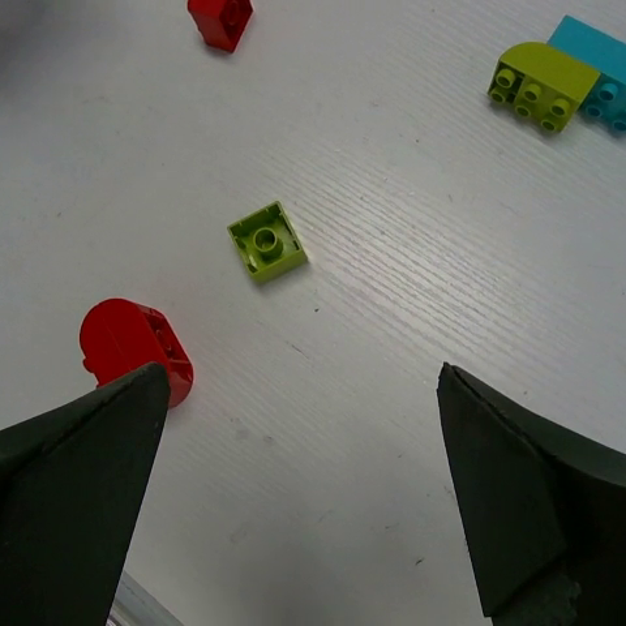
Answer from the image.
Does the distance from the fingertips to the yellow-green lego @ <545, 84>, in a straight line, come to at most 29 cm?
Yes
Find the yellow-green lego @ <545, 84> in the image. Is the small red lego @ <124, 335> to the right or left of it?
Left
